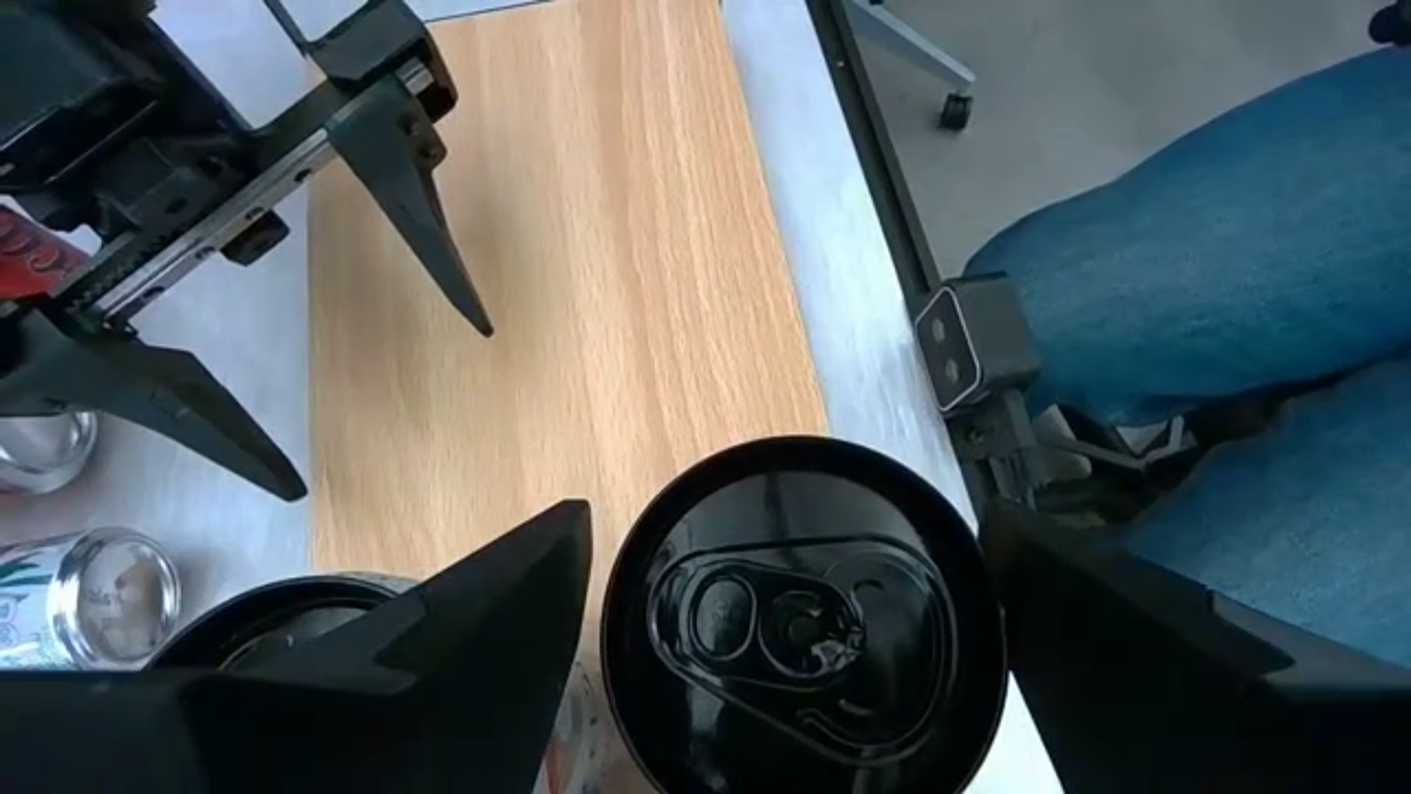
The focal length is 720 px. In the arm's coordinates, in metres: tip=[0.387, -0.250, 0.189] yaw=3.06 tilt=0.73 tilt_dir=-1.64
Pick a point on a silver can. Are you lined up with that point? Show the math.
Silver can: pixel (91, 587)
Where the gripper would land if lowered vertically: (745, 616)
Gap right in the image ≈ -0.232 m
Gap up in the image ≈ 0.008 m
Image right, in the arm's axes = (cos(yaw), sin(yaw)) = (cos(3.06), sin(3.06)) = (-0.997, 0.082)
Image up, in the arm's axes = (-sin(yaw), cos(yaw)) = (-0.082, -0.997)
Move = gap right × image right + gap up × image up = -0.232 × (-0.997, 0.082) + 0.008 × (-0.082, -0.997) = (0.231, -0.027) m
Goal = tip + move = (0.387, -0.250) + (0.231, -0.027) = (0.618, -0.277) m
Distance to move = √(0.231² + (-0.027)²) = 0.233 m
Lined up (within 0.02 m)? 0.233 ≥ 0.02, so no
